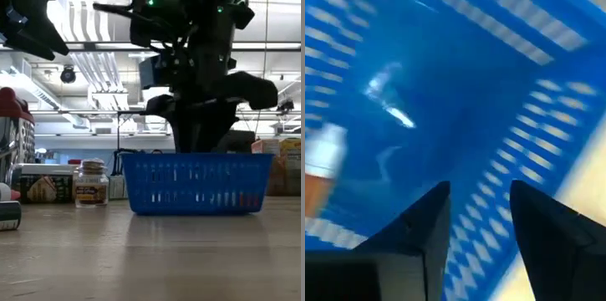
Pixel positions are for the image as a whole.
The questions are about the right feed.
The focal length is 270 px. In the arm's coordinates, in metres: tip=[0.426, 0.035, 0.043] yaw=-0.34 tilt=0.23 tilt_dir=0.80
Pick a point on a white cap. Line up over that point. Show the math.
White cap: pixel (311, 171)
Spot straight below the gripper: (470, 168)
Error right in the picture ~ -0.085 m
Error up in the picture ~ 0.001 m
Picture right, in the arm's axes = (cos(yaw), sin(yaw)) = (cos(-0.34), sin(-0.34)) = (0.943, -0.333)
Picture up, in the arm's axes = (-sin(yaw), cos(yaw)) = (0.333, 0.943)
Move = error right * picture right + error up * picture up = -0.085 * (0.943, -0.333) + 0.001 * (0.333, 0.943) = (-0.080, 0.029) m
New position = tip + move = (0.426, 0.035) + (-0.080, 0.029) = (0.346, 0.064) m
Distance to move = sqrt((-0.080)**2 + 0.029**2) = 0.085 m
Lined up before moving (within 0.02 m)? 0.085 >= 0.02, so no
